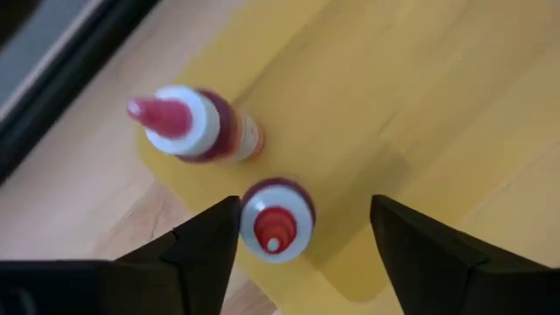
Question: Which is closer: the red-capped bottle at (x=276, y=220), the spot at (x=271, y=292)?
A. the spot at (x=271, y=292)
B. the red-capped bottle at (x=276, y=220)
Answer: B.

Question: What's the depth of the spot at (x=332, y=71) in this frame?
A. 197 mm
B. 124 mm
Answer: A.

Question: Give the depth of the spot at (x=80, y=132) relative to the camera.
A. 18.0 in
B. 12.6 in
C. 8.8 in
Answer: C.

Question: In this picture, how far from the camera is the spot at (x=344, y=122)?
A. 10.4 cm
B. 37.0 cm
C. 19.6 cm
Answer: C.

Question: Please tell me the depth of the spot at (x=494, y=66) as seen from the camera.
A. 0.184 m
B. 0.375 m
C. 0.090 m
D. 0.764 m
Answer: A.

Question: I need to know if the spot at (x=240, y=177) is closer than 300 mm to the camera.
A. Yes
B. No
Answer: A.

